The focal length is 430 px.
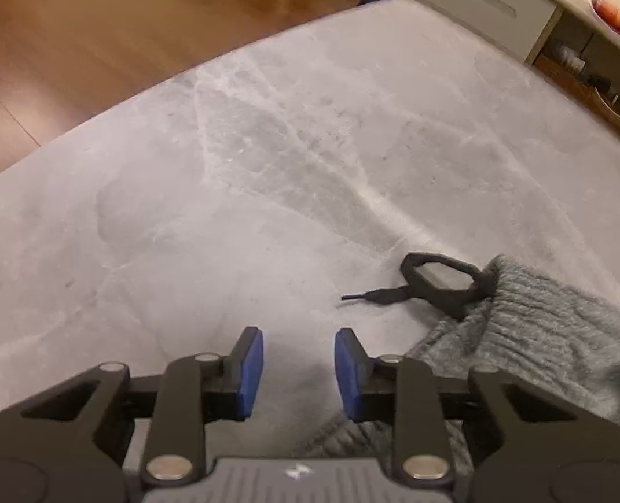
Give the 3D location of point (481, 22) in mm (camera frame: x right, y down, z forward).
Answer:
(604, -791, 1261)

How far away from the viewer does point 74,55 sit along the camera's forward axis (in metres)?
0.953

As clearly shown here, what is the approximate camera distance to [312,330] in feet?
0.648

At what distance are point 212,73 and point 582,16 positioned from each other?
1.553 meters

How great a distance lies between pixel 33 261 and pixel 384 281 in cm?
17.5

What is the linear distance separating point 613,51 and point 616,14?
16.6cm

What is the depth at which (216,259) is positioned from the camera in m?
0.206

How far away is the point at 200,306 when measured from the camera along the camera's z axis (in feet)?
0.614

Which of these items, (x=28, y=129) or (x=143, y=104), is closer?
(x=143, y=104)

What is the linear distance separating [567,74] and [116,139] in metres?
1.626

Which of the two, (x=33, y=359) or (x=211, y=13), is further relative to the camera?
(x=211, y=13)

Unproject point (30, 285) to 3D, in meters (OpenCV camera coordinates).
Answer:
(-0.122, 0.016, 0.159)

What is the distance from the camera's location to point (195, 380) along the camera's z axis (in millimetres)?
93

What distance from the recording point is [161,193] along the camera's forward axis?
217 millimetres

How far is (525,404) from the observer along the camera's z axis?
0.086m

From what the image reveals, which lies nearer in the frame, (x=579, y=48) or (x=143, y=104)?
(x=143, y=104)

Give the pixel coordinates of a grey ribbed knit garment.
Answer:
(556, 328)

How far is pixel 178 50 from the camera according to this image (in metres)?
1.105
